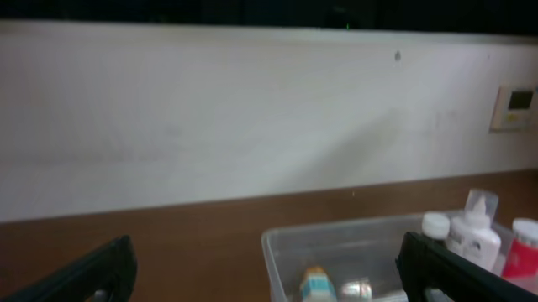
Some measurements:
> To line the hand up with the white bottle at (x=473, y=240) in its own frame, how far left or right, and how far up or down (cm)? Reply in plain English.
Shift 26.0 cm to the right and 18.1 cm down.
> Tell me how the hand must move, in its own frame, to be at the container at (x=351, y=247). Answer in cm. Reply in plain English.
The TCP reaches the container at (x=351, y=247) after a tool-frame translation of 11.0 cm to the right, 20.4 cm down and 20.1 cm forward.
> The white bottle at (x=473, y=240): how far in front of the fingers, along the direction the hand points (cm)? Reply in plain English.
It's 18.9 cm.
